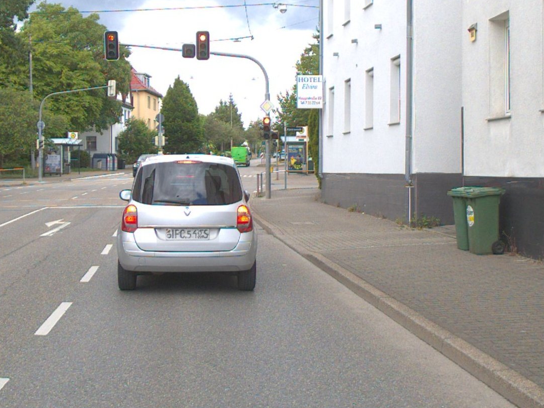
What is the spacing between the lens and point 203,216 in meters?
9.11

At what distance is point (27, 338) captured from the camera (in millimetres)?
6973

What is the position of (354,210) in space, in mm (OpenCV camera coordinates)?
(2207, 167, 21931)

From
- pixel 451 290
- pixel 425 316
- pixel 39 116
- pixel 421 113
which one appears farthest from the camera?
pixel 39 116

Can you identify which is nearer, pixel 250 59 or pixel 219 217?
pixel 219 217

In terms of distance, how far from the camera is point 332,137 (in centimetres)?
2505

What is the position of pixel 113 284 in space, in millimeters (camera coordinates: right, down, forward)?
(-1971, 950, 10069)

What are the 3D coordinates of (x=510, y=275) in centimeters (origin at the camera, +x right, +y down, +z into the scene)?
(285, 81, 997)

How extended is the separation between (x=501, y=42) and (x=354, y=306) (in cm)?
593

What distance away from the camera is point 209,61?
3074cm

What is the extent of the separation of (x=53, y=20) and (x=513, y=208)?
71.9m

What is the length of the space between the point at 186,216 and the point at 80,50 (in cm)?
6932

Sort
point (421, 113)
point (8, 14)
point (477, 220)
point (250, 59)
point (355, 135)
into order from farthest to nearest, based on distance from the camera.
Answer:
point (8, 14) > point (250, 59) > point (355, 135) > point (421, 113) > point (477, 220)

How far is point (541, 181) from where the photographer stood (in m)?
11.3

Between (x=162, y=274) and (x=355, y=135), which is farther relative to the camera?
(x=355, y=135)

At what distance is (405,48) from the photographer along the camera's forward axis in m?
17.6

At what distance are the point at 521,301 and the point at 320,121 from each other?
18.8 meters

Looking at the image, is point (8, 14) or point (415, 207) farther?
point (8, 14)

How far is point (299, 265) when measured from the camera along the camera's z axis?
39.6 ft

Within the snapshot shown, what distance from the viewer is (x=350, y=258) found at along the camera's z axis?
12013 mm

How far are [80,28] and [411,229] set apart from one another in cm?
6391

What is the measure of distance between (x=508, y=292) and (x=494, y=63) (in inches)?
204

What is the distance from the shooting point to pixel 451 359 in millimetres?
6436
